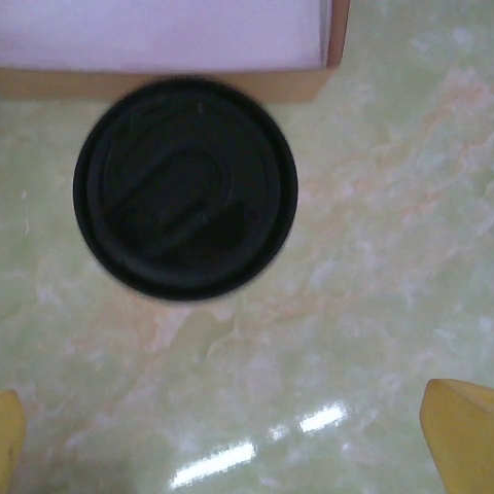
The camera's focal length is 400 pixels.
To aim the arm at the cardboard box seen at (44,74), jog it 9.4 centimeters left and 6.7 centimeters up.
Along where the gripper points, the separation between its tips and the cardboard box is 16.8 centimeters.
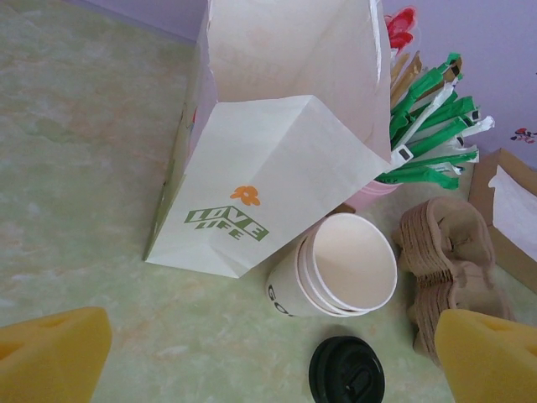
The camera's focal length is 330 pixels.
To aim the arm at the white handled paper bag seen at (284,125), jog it 0.5 centimeters right and 2.0 centimeters up.
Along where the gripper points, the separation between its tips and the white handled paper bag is 11.1 centimeters.
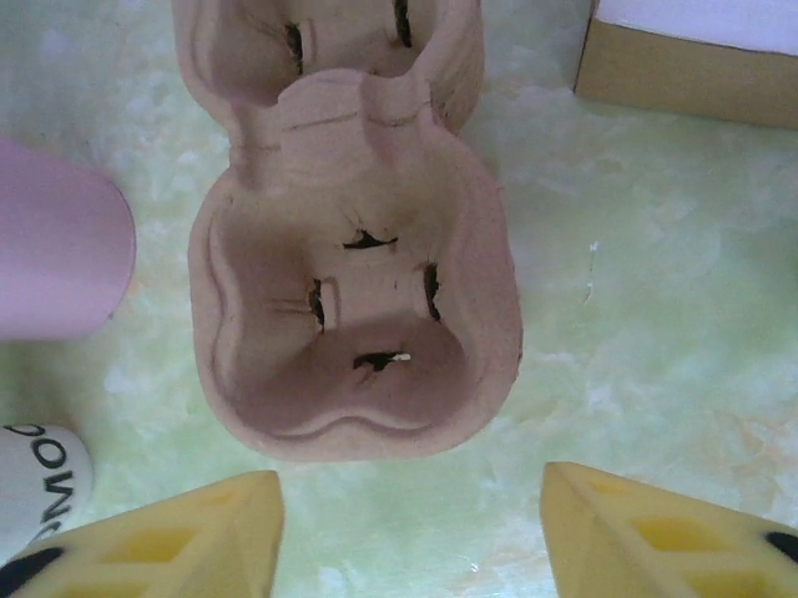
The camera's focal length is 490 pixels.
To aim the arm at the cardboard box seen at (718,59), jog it 10.8 centimeters right and 7.8 centimeters up.
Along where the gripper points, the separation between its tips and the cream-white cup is 12.1 centimeters.
